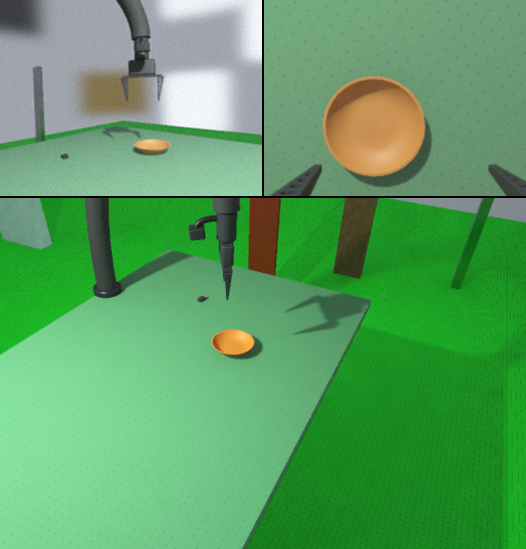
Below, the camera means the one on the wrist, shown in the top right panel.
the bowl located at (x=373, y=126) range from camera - 32.0 cm
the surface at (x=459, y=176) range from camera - 33.8 cm
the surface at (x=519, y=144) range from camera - 33.3 cm
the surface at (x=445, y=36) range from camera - 30.8 cm
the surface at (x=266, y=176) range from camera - 33.1 cm
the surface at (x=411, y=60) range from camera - 31.2 cm
